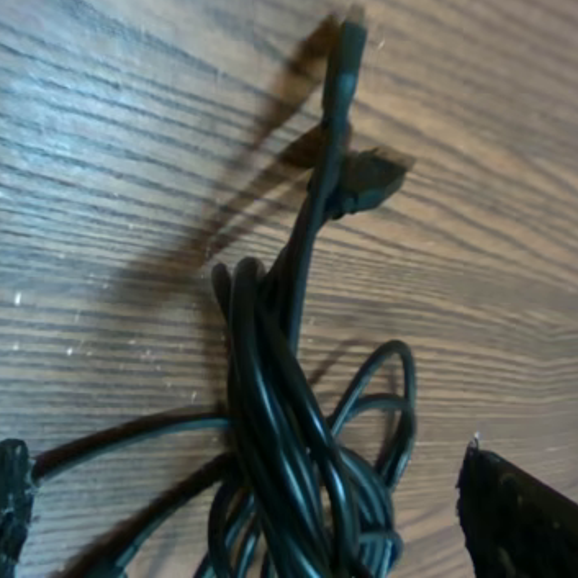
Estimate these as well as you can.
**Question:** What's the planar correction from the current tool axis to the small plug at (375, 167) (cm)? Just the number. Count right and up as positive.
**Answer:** [4, 3]

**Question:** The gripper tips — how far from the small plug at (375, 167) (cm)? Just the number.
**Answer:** 11

